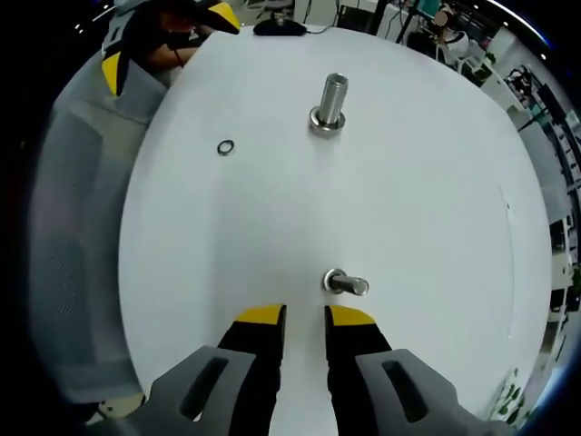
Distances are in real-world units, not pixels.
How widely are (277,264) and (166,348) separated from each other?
140mm

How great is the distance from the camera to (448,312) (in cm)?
14.4

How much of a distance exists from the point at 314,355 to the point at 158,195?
0.680 ft

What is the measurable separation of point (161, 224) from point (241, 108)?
0.152 metres

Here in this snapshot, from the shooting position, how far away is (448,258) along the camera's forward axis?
0.522ft

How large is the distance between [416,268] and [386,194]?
3.03 inches

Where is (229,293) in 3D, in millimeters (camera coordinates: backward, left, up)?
(-140, 55, -57)

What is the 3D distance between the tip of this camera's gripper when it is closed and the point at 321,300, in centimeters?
2.4

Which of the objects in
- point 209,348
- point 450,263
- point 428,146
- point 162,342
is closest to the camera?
point 209,348

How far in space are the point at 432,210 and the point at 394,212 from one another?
0.054m

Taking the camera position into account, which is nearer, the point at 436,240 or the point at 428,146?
the point at 436,240

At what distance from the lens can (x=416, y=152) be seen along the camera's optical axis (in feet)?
0.618

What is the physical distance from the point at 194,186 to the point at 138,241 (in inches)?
3.28

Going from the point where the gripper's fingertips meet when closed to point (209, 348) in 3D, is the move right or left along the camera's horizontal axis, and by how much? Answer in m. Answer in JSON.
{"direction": "left", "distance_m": 0.040}

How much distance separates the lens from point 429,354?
0.132m

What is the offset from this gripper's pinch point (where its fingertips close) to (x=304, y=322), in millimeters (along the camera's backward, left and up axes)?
(-13, -2, -17)

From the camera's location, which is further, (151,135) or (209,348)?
(151,135)

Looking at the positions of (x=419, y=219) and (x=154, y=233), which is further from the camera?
(x=419, y=219)

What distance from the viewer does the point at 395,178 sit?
6.92 inches

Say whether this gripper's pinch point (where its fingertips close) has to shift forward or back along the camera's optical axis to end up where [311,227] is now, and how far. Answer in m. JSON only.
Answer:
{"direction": "forward", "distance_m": 0.032}

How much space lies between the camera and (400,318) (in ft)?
0.467

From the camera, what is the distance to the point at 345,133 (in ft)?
0.606

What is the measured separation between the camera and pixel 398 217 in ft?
0.543

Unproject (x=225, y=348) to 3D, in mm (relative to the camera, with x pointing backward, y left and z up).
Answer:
(-64, 30, -53)

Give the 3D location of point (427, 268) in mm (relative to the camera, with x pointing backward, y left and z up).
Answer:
(-155, -128, -45)

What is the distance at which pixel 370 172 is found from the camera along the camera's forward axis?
0.175 metres

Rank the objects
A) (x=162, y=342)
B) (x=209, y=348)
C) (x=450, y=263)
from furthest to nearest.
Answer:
(x=450, y=263) → (x=162, y=342) → (x=209, y=348)
